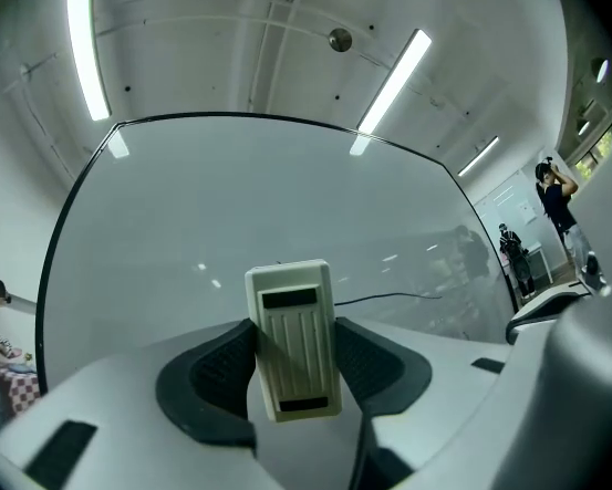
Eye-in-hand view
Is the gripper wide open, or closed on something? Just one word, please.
Closed
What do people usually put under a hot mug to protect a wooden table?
A coaster
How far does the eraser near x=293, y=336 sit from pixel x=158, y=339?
15.4cm.
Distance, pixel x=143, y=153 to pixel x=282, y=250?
31.9cm.
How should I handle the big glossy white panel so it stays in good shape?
Wipe it gently with a soft cloth and keep sharp or abrasive things away from its surface.
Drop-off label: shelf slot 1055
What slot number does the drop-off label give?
Slot 1055
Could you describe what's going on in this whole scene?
A gripper with dark fingertips holds up a pale, ribbed block with dark strips in front of a large, glossy white board. Long light fixtures hang from the white ceiling. Off to the right, a person stands with raised arms near another figure in dark clothing.
